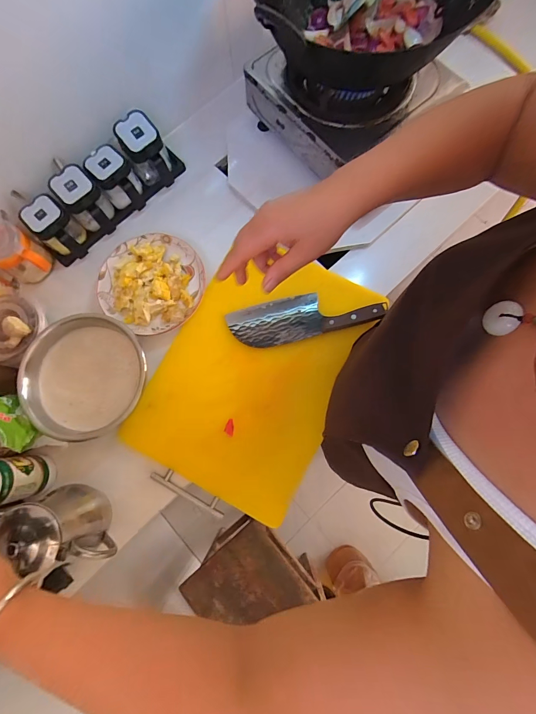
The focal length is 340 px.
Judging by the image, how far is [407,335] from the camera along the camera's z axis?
0.336 m

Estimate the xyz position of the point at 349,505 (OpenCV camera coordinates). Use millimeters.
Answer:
(325, 594, 1355)

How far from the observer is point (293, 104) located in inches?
24.29

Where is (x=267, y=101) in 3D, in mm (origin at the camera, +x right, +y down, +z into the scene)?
(-2, -496, 657)

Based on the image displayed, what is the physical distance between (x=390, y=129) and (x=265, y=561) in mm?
990

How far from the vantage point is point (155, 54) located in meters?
0.657

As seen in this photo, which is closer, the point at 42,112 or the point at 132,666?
the point at 132,666

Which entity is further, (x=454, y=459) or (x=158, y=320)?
(x=158, y=320)

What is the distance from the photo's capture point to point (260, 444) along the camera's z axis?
59.9 centimetres

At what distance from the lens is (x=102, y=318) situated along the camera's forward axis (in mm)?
597

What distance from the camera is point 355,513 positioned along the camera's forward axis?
4.419 ft

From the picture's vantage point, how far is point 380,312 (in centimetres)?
62.8

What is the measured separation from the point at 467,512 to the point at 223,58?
0.884m

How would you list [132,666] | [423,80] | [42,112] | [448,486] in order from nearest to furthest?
1. [448,486]
2. [132,666]
3. [423,80]
4. [42,112]

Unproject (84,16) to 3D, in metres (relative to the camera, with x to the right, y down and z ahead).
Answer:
(-0.318, -0.589, 0.586)

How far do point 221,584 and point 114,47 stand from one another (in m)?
1.165

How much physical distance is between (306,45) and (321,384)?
1.614 feet

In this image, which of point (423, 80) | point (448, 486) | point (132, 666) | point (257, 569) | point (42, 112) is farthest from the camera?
point (257, 569)

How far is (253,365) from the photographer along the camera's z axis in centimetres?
64.0

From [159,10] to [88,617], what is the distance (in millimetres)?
893

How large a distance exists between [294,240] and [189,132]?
634 mm

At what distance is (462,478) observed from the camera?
21.9 cm

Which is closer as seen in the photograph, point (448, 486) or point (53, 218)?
point (448, 486)
